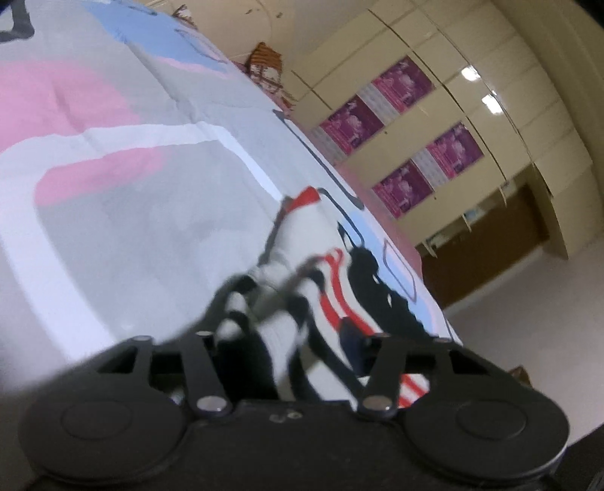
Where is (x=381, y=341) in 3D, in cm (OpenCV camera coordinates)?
(3.2, 3.1, 9.7)

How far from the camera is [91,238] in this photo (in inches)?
3.82

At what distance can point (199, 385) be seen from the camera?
2.58 inches

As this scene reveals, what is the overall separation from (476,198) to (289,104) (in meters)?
1.946

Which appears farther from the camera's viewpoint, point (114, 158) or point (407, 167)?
point (407, 167)

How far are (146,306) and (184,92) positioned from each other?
0.746 feet

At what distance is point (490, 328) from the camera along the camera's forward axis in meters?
2.522

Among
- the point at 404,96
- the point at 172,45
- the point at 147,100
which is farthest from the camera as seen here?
the point at 404,96

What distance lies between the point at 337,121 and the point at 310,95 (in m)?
0.347

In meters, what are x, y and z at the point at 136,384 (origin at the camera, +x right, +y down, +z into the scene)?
(-0.043, 0.034, 0.061)

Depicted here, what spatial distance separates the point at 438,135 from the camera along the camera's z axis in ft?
6.871

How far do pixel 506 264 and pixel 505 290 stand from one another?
0.320 m

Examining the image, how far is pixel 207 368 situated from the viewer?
0.075 metres

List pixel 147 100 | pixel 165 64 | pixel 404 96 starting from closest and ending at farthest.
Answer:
1. pixel 147 100
2. pixel 165 64
3. pixel 404 96

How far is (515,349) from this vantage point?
2.020 metres

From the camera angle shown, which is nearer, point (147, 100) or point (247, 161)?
point (147, 100)

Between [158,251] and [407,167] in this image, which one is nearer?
[158,251]

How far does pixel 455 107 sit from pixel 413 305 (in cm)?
240.3

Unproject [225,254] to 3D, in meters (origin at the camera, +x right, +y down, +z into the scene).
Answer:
(-0.041, -0.002, 0.157)

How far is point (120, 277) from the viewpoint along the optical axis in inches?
3.97

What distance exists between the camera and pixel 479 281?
2.988m

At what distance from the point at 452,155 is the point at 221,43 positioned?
208.3 centimetres

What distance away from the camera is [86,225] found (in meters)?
0.098
